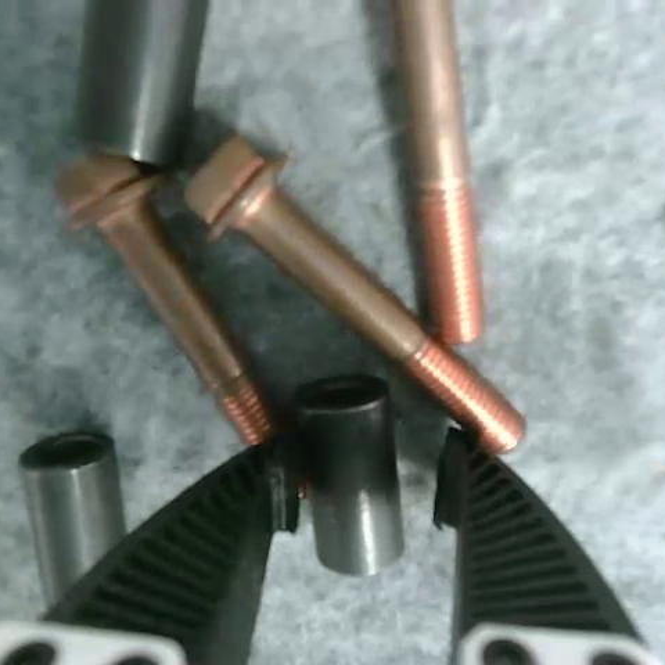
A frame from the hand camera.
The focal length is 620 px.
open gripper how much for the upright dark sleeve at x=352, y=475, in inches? Somewhere near 0.6 inches.
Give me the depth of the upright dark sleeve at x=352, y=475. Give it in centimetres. The camera is 10.9 centimetres from the upright dark sleeve at x=352, y=475.
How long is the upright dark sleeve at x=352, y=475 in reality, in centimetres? My estimate is 3.7 centimetres.
